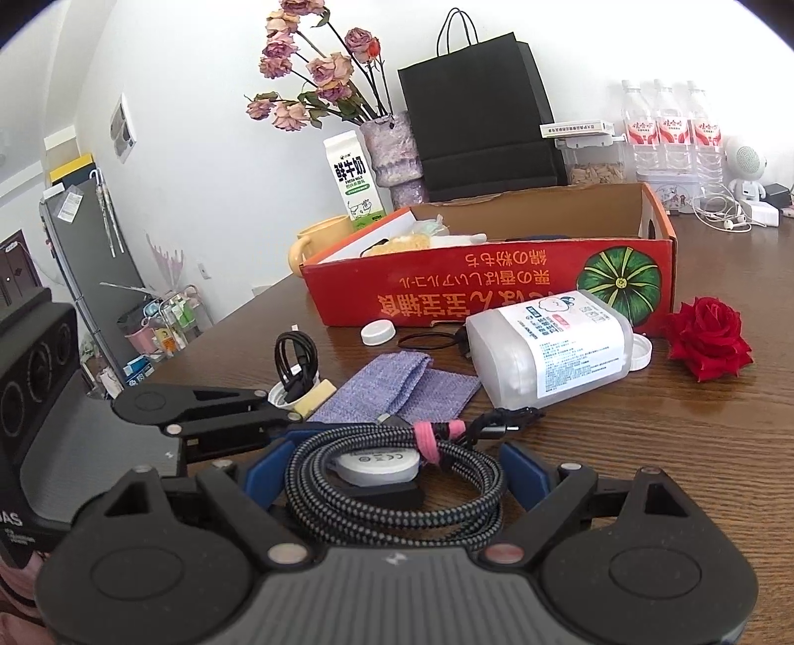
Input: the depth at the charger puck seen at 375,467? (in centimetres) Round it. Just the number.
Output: 14
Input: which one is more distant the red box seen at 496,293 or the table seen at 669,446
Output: red box
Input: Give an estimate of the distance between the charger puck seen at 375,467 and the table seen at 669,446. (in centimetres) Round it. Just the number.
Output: 14
